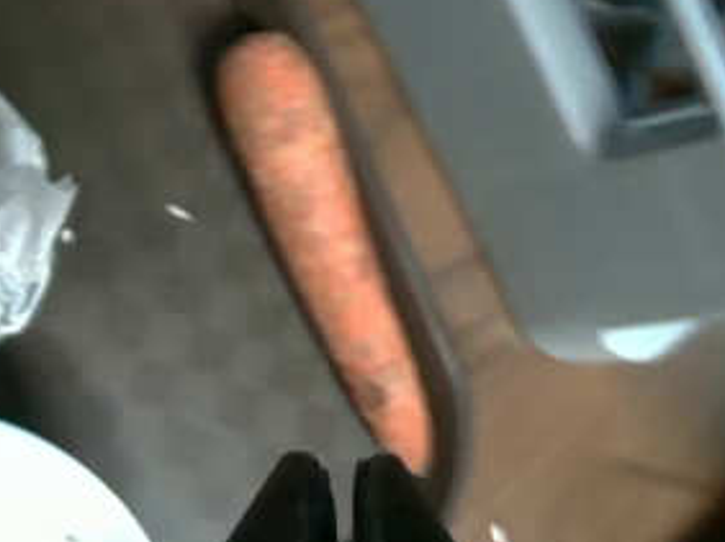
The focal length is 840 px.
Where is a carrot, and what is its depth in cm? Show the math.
Location: (268, 86)
Endpoints: (288, 270), (368, 243)
Size in the image = √((368 - 288)² + (270 - 243)²) = 84 px
Actual size ≈ 2.2 cm
Depth = focal length × actual size / size in the image = 840 × 2.2 / 84 = 22.0 cm
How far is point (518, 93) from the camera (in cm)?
22.4
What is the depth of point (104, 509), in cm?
16.1
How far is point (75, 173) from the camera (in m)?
0.210
